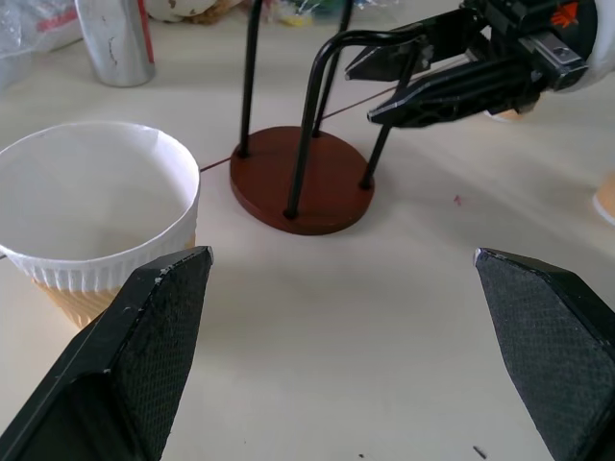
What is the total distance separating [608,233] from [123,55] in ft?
1.38

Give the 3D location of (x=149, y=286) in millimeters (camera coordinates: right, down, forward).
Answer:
(-30, 11, 71)

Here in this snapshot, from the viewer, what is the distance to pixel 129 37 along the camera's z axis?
0.30 m

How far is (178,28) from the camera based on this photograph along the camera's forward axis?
0.40m

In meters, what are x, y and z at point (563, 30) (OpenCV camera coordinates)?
(0.118, -0.092, 0.171)

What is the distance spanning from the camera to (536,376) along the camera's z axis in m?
0.08

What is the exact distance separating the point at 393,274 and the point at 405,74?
4.80 inches

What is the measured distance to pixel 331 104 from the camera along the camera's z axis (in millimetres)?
352

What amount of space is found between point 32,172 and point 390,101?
0.523 feet

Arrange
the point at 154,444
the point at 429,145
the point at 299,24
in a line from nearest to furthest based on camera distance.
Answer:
the point at 154,444, the point at 429,145, the point at 299,24

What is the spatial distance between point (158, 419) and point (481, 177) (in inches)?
12.65

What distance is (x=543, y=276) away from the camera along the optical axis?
0.08 meters

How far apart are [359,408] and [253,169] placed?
0.561ft

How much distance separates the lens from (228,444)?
6.76 inches

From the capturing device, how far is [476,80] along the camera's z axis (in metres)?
0.18

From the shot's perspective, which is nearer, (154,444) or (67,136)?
(154,444)

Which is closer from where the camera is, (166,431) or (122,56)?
(166,431)

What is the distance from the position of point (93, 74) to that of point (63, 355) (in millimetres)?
349

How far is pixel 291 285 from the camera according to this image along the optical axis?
228 mm

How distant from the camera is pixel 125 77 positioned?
12.53 inches

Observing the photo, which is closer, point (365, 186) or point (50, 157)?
point (50, 157)

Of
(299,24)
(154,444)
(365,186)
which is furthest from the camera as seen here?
(299,24)

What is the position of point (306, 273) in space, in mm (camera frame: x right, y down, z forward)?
(-1, 26, 235)
